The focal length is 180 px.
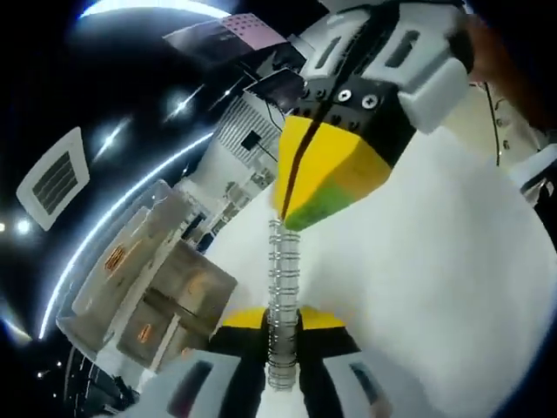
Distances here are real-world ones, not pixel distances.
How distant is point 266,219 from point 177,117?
12.346 feet

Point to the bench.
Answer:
(452, 261)

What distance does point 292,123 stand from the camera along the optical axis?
2.96 inches

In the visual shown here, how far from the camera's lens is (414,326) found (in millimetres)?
76

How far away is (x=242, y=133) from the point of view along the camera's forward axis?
4735 millimetres

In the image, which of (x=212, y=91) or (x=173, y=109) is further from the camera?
(x=212, y=91)

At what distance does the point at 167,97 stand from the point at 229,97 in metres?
2.244

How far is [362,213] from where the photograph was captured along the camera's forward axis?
0.194 metres

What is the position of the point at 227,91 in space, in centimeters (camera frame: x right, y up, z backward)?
(-133.3, 318.2, -353.4)

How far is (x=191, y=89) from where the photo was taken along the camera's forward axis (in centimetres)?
245.7

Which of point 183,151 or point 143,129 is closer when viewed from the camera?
point 143,129

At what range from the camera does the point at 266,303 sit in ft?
0.718

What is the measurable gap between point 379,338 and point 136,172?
423.0 cm

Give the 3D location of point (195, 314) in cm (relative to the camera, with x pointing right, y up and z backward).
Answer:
(-14.0, -15.1, -24.5)

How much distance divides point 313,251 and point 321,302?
0.255ft

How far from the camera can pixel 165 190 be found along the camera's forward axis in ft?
0.656

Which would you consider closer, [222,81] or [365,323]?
[365,323]

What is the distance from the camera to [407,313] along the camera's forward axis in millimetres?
86

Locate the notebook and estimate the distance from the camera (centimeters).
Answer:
(279, 287), 9.2 centimeters
